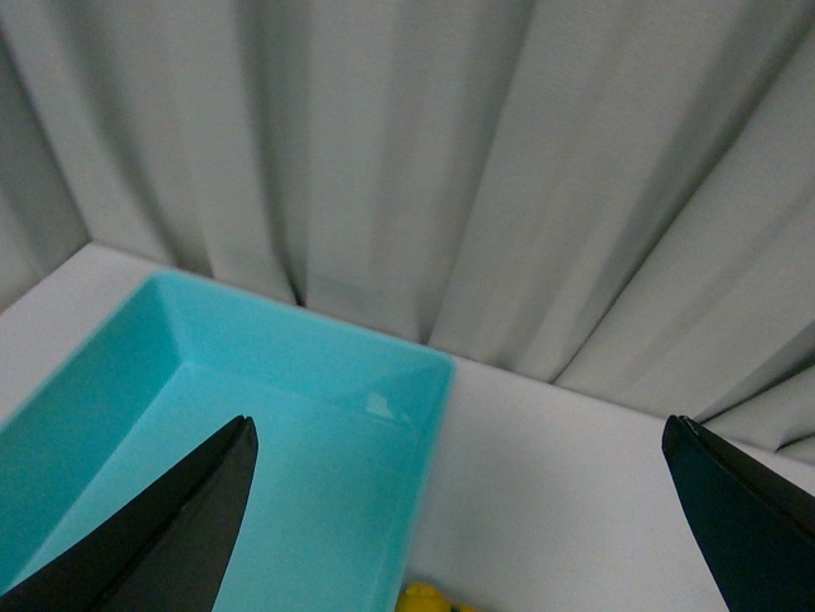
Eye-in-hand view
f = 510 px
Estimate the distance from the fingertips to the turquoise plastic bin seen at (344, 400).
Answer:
About 34.9 centimetres from the turquoise plastic bin.
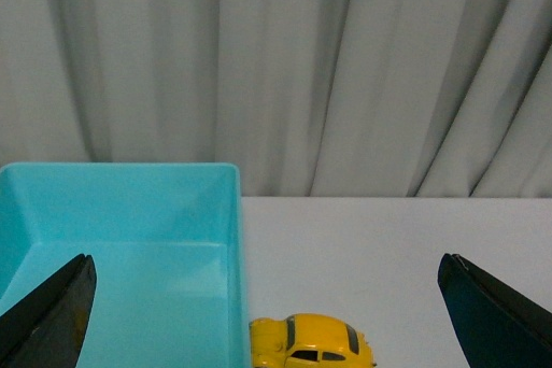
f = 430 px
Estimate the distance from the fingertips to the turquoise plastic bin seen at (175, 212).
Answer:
About 37.5 centimetres from the turquoise plastic bin.
